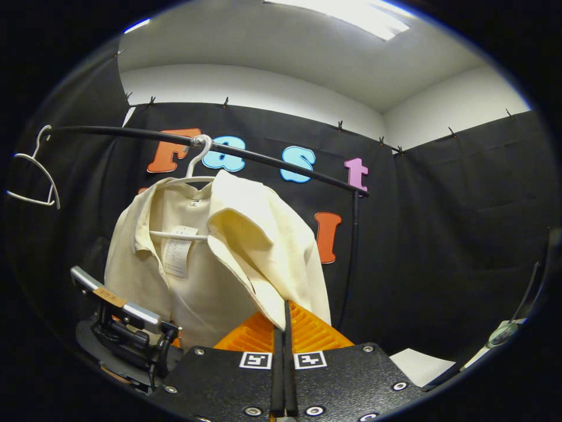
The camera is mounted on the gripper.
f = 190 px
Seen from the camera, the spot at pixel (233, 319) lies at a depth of 21.4 centimetres.
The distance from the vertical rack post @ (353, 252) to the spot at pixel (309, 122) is 103.0 centimetres.
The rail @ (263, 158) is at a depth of 35.4 centimetres.
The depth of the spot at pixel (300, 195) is 104.3 centimetres.
